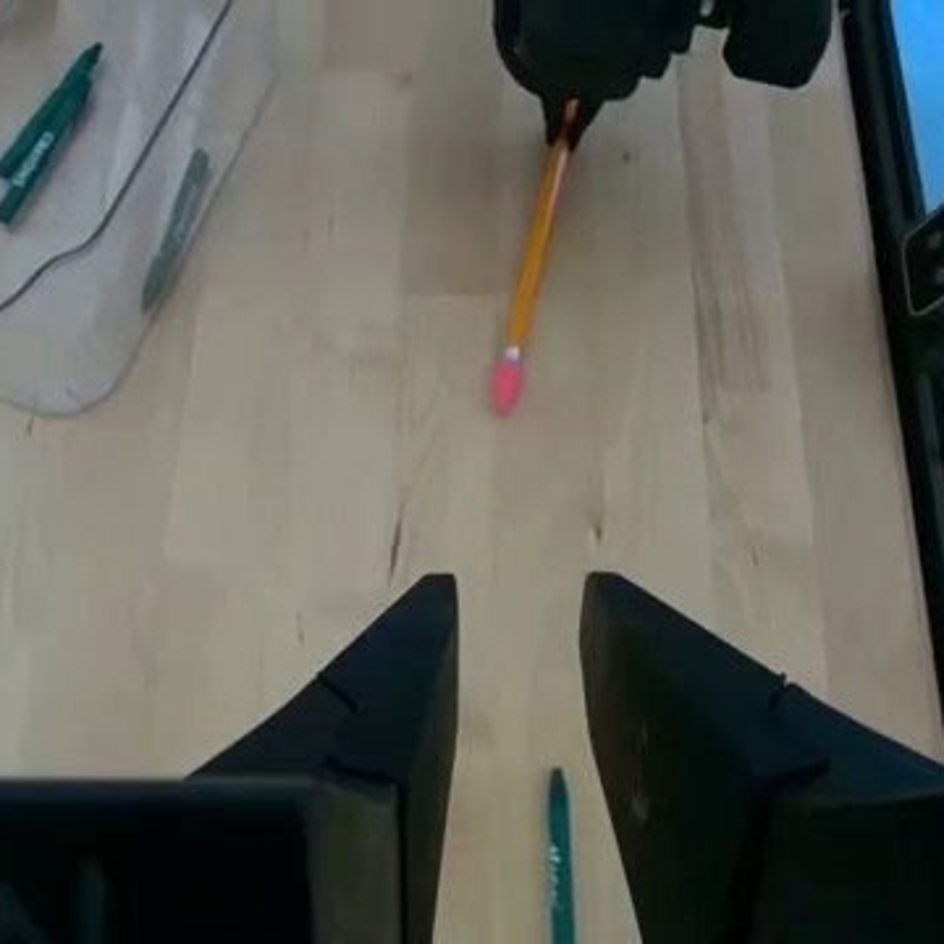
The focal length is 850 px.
- alignment offset from the tool axis to the short green crayon at (557, 853): 0.035 m to the right; 0.193 m down
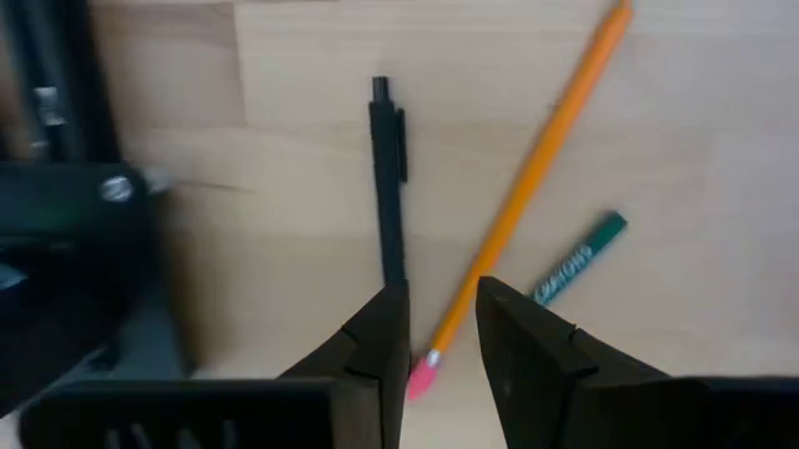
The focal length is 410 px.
- alignment offset from the tool axis to the black pen: 0.016 m to the left; 0.014 m up
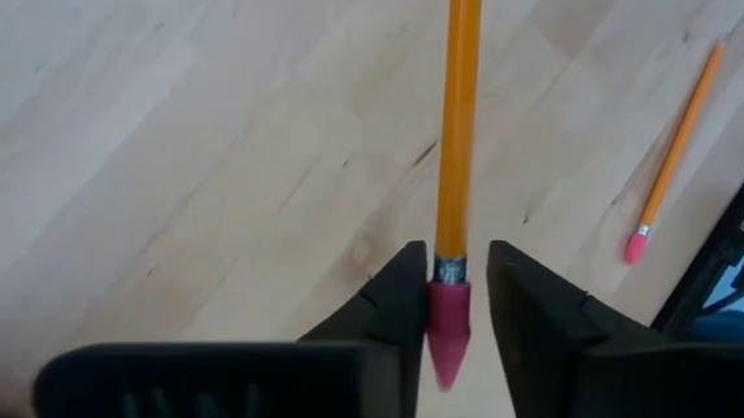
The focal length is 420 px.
- alignment offset from the tool axis to the pencil at (457, 112): 0.002 m to the left; 0.041 m up
